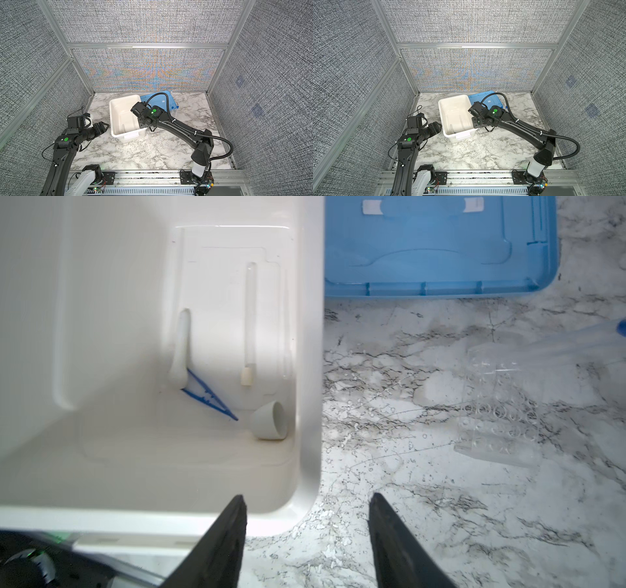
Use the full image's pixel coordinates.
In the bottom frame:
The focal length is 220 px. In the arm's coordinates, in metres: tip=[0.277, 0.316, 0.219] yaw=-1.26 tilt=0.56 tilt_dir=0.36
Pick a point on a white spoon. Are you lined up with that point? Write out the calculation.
White spoon: pixel (181, 348)
Where the gripper would land: (303, 483)
Offset right in the picture ≈ -0.175 m
Offset up in the picture ≈ 0.116 m
Picture right, in the arm's axes = (cos(yaw), sin(yaw)) = (cos(-1.26), sin(-1.26)) = (0.306, -0.952)
Picture up, in the arm's axes = (-sin(yaw), cos(yaw)) = (0.952, 0.306)
Move = offset right * picture right + offset up * picture up = -0.175 * (0.306, -0.952) + 0.116 * (0.952, 0.306) = (0.057, 0.202) m
Goal = tip + move = (0.277, 0.316) + (0.057, 0.202) = (0.334, 0.518) m
Length of the move = sqrt(0.057^2 + 0.202^2) = 0.210 m
Lined up (within 0.02 m)? 0.210 >= 0.02, so no
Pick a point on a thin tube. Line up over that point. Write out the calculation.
Thin tube: pixel (250, 320)
Where the gripper would land: (303, 483)
Offset right in the picture ≈ -0.078 m
Offset up in the picture ≈ 0.153 m
Picture right, in the arm's axes = (cos(yaw), sin(yaw)) = (cos(-1.26), sin(-1.26)) = (0.306, -0.952)
Picture up, in the arm's axes = (-sin(yaw), cos(yaw)) = (0.952, 0.306)
Move = offset right * picture right + offset up * picture up = -0.078 * (0.306, -0.952) + 0.153 * (0.952, 0.306) = (0.122, 0.121) m
Goal = tip + move = (0.277, 0.316) + (0.122, 0.121) = (0.399, 0.437) m
Length of the move = sqrt(0.122^2 + 0.121^2) = 0.172 m
Lined up before moving (within 0.02 m)? 0.172 >= 0.02, so no
